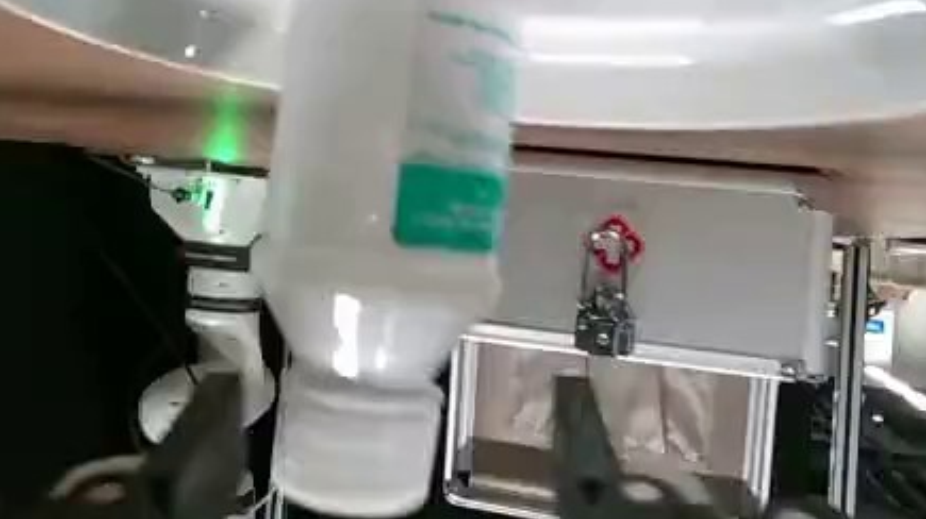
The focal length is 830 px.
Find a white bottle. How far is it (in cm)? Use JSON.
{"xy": [377, 252], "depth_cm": 13.9}
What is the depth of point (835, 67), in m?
0.18
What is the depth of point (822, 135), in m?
0.36
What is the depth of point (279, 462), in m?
0.15
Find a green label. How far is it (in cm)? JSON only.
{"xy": [448, 205], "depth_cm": 14.3}
